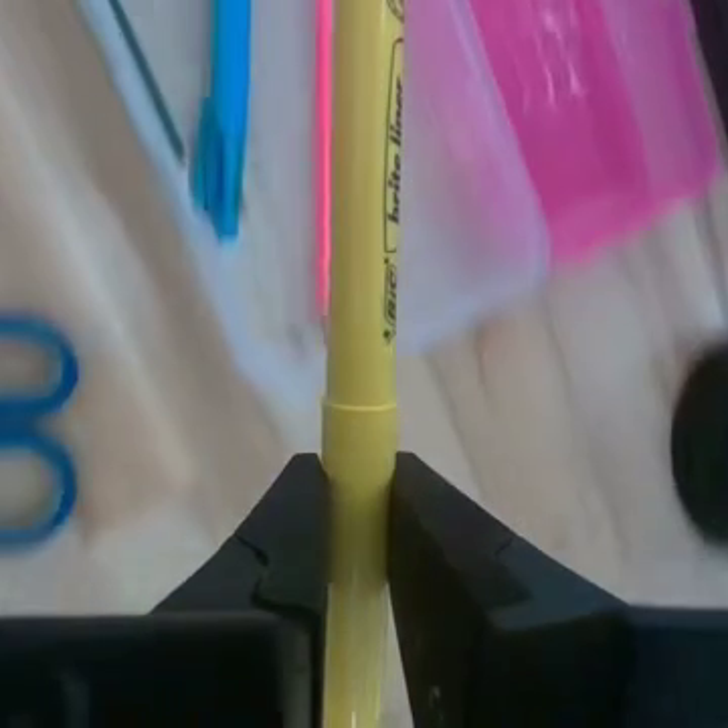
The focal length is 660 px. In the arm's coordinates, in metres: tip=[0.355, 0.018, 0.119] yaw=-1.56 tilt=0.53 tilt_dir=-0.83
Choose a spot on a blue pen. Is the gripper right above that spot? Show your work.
Blue pen: at (223, 122)
Going straight down, the gripper lands at: (160, 416)
Error right in the picture: about 0.019 m
Error up in the picture: about 0.103 m
Picture right, in the arm's axes = (cos(yaw), sin(yaw)) = (cos(-1.56), sin(-1.56)) = (0.011, -1.000)
Picture up, in the arm's axes = (-sin(yaw), cos(yaw)) = (1.000, 0.011)
Move = error right * picture right + error up * picture up = 0.019 * (0.011, -1.000) + 0.103 * (1.000, 0.011) = (0.103, -0.018) m
Target = tip + move = (0.355, 0.018) + (0.103, -0.018) = (0.458, 0.000) m
Distance to move = sqrt(0.103^2 + (-0.018)^2) = 0.105 m
Lined up (within 0.02 m)? 0.105 >= 0.02, so no
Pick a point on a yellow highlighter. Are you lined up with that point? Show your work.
Yellow highlighter: at (358, 241)
Going straight down, the gripper lands at: (160, 416)
Error right in the picture: about -0.009 m (measured in the arm's xy plane; from this camera angle, the point appears right of the landing spot)
Error up in the picture: about 0.036 m
Picture right, in the arm's axes = (cos(yaw), sin(yaw)) = (cos(-1.56), sin(-1.56)) = (0.011, -1.000)
Picture up, in the arm's axes = (-sin(yaw), cos(yaw)) = (1.000, 0.011)
Move = error right * picture right + error up * picture up = -0.009 * (0.011, -1.000) + 0.036 * (1.000, 0.011) = (0.036, 0.009) m
Target = tip + move = (0.355, 0.018) + (0.036, 0.009) = (0.391, 0.027) m
Distance to move = sqrt(0.036^2 + 0.009^2) = 0.037 m
Lined up (within 0.02 m)? 0.037 >= 0.02, so no
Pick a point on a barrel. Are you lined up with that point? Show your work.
Barrel: at (358, 437)
Going straight down, the gripper lands at: (160, 416)
Error right in the picture: about -0.007 m (measured in the arm's xy plane; from this camera angle, the point appears right of the landing spot)
Error up in the picture: about 0.009 m (measured in the arm's xy plane; from this camera angle, the point appears below the landing spot)
Picture right, in the arm's axes = (cos(yaw), sin(yaw)) = (cos(-1.56), sin(-1.56)) = (0.011, -1.000)
Picture up, in the arm's axes = (-sin(yaw), cos(yaw)) = (1.000, 0.011)
Move = error right * picture right + error up * picture up = -0.007 * (0.011, -1.000) + 0.009 * (1.000, 0.011) = (0.009, 0.007) m
Target = tip + move = (0.355, 0.018) + (0.009, 0.007) = (0.364, 0.025) m
Distance to move = sqrt(0.009^2 + 0.007^2) = 0.011 m
Lined up (within 0.02 m)? 0.011 < 0.02, so yes
